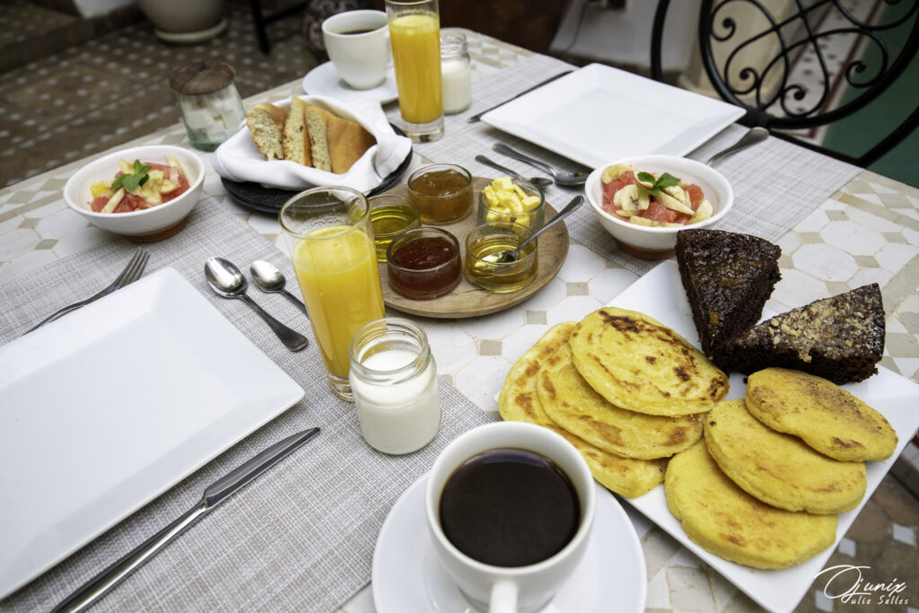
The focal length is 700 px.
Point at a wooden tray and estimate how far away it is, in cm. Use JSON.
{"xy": [469, 293], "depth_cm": 56.1}
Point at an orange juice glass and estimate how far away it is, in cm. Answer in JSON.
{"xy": [335, 270], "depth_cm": 44.9}
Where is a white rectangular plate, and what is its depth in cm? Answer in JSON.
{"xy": [612, 117], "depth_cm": 78.0}
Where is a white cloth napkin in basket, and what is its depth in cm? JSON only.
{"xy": [308, 177], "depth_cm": 64.8}
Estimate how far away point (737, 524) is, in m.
0.397
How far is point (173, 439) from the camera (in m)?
0.466
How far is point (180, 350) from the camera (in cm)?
51.9
